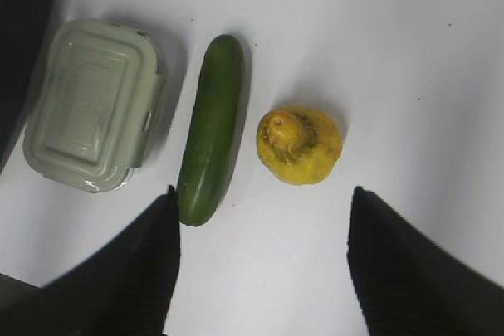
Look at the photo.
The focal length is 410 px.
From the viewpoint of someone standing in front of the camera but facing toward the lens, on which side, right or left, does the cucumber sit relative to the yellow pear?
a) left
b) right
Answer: b
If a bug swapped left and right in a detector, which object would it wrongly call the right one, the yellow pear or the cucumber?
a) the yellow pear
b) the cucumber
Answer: b
